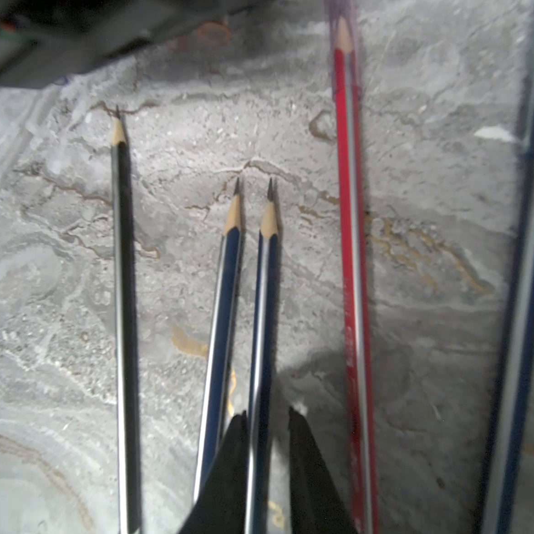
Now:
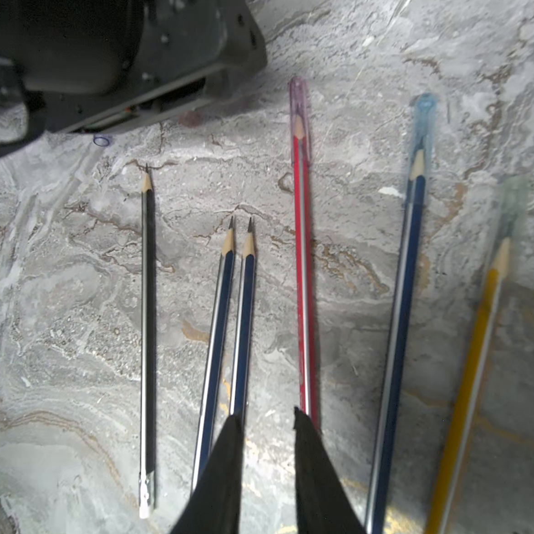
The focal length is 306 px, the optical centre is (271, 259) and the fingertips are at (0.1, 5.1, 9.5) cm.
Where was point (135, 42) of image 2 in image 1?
out of view
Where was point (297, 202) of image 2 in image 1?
[344, 154]
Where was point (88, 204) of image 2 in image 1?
[43, 165]
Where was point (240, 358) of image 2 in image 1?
[260, 384]
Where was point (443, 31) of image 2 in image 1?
out of view
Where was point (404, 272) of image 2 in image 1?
[532, 264]
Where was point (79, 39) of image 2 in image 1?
out of view
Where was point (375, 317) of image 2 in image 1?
[471, 332]
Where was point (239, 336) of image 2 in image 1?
[259, 353]
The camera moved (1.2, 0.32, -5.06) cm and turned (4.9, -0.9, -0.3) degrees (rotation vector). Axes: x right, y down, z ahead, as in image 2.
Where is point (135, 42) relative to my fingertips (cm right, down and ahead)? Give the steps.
In image 1: out of view, so can't triangulate
Depth ≈ 11.1 cm
Right of the camera ≈ -4.9 cm
Down from the camera ≈ -7.4 cm
From the fingertips = (right, down, depth) - fingertips = (-4.9, -7.4, 11.1) - (0.1, 5.1, 9.5) = (-5.0, -12.5, 1.6) cm
Would closing now pinch that exact spot? no
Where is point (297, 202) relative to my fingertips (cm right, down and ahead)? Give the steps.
In image 1: (344, 154)
Lens distortion: small
With the camera's turn undone = (344, 154) rotated by (-4.9, 0.9, 0.3) degrees = (348, 183)
Shift in x = 348 - 297 = 51 px
Pixels from centre = 348 - 271 = 77 px
Depth = (focal length · move right - pixels from centre · move ahead) / shift = (306 · 1.2 - 77 · (-5.06)) / 51 = (367.2 - (-389.62)) / 51 = 756.82 / 51 = 14.8 cm
Right of the camera ≈ 1.3 cm
Down from the camera ≈ -2.5 cm
From the fingertips = (right, down, depth) - fingertips = (1.3, -2.5, 14.8) - (0.1, 5.1, 9.5) = (1.2, -7.6, 5.3) cm
Would closing now pinch that exact spot? no
